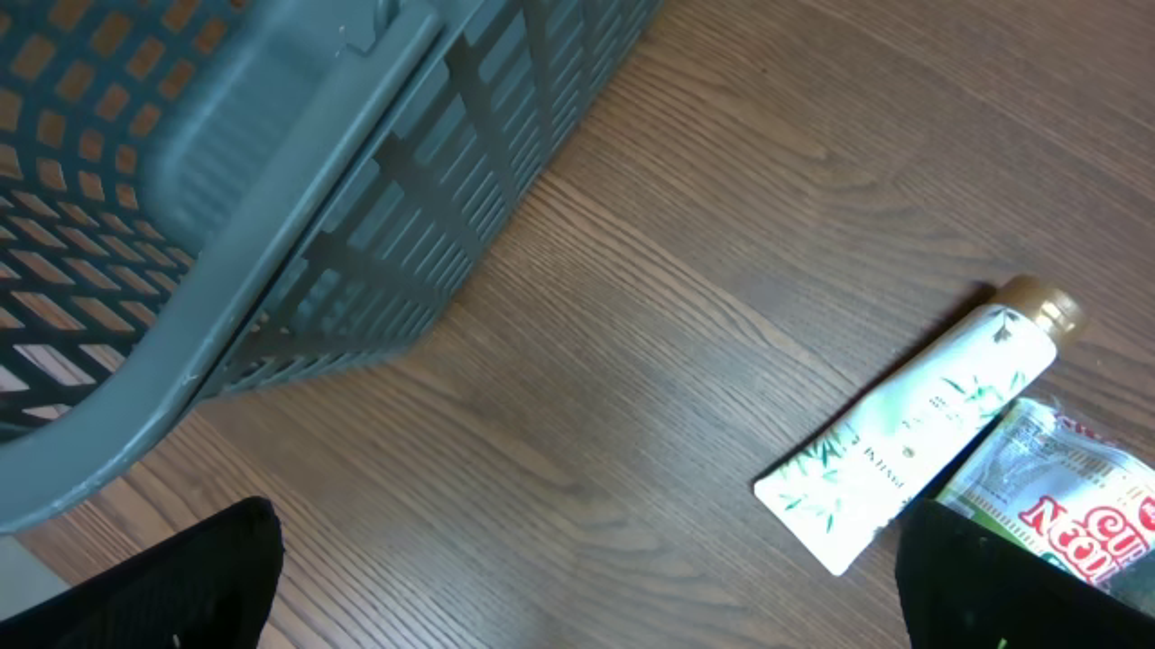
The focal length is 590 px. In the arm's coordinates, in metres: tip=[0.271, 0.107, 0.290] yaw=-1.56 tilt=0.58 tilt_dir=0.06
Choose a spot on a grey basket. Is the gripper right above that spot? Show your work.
Grey basket: pixel (210, 294)
Where the gripper would land: (591, 430)
Error right in the picture ~ -0.086 m
Error up in the picture ~ 0.044 m
Picture right, in the arm's axes = (cos(yaw), sin(yaw)) = (cos(-1.56), sin(-1.56)) = (0.011, -1.000)
Picture up, in the arm's axes = (-sin(yaw), cos(yaw)) = (1.000, 0.011)
Move = error right * picture right + error up * picture up = -0.086 * (0.011, -1.000) + 0.044 * (1.000, 0.011) = (0.043, 0.086) m
Goal = tip + move = (0.271, 0.107) + (0.043, 0.086) = (0.314, 0.193) m
Length of the move = sqrt(0.043**2 + 0.086**2) = 0.096 m
Lined up (within 0.02 m)? 0.096 >= 0.02, so no
